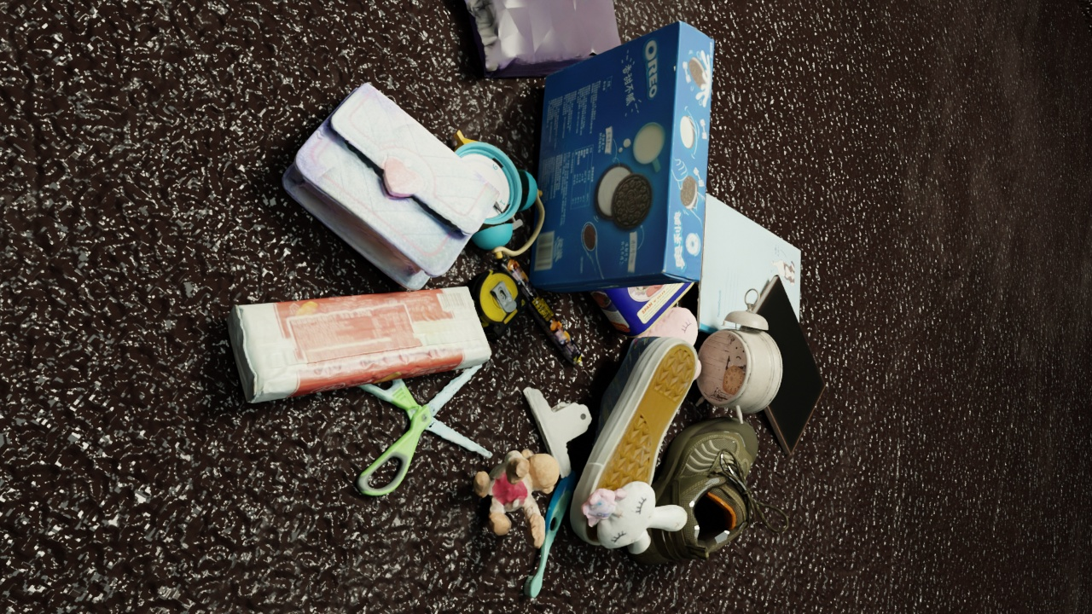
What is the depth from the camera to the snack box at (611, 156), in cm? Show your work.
Edges: (630, 40), (614, 288)
Actual span across the line of sight ≈ 24.7 cm
Apparent span = √((630 − 614)² + (288 − 40)²) = 249 px
Focal length ≈ 780 px
Depth = focal length × actual span / apparent span = 780 × 24.7 / 249 = 77.4 cm
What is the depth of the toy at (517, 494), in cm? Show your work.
Edges: (535, 453), (535, 548)
Actual span across the line of sight ≈ 9.1 cm
Apparent span = 548 − 453 = 95 px
Depth = focal length × actual span / apparent span = 780 × 9.1 / 95 = 74.7 cm
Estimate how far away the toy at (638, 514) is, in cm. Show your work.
Edges: (606, 548), (677, 505)
Actual span across the line of sight ≈ 8.4 cm
Apparent span = √((677 − 606)² + (548 − 505)²) = 83 px
Depth = focal length × actual span / apparent span = 780 × 8.4 / 83 = 78.9 cm
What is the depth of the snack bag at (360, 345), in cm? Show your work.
Edges: (234, 358), (478, 317)
Actual span across the line of sight ≈ 21.3 cm
Apparent span = √((478 − 234)² + (358 − 317)²) = 247 px
Depth = focal length × actual span / apparent span = 780 × 21.3 / 247 = 67.3 cm
